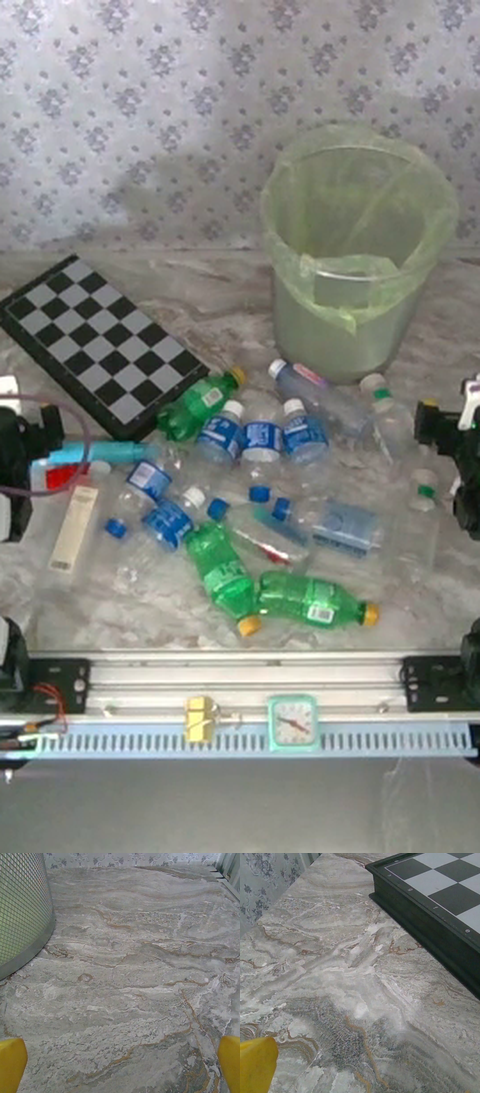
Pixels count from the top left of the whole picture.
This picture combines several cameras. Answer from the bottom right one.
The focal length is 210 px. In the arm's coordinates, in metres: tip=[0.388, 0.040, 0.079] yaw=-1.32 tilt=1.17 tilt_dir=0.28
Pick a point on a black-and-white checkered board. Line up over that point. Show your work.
Black-and-white checkered board: at (468, 907)
Where the gripper would land: (385, 1082)
Offset right in the image ≈ 0.080 m
Offset up in the image ≈ 0.129 m
Image right, in the arm's axes = (cos(yaw), sin(yaw)) = (cos(-1.32), sin(-1.32)) = (0.248, -0.969)
Image up, in the arm's axes = (-sin(yaw), cos(yaw)) = (0.969, 0.248)
Move = offset right × image right + offset up × image up = 0.080 × (0.248, -0.969) + 0.129 × (0.969, 0.248) = (0.145, -0.046) m
Goal = tip + move = (0.388, 0.040) + (0.145, -0.046) = (0.533, -0.006) m
Distance to move = √(0.145² + (-0.046)²) = 0.152 m
Already lined up (within 0.02 m)? 0.152 ≥ 0.02, so no
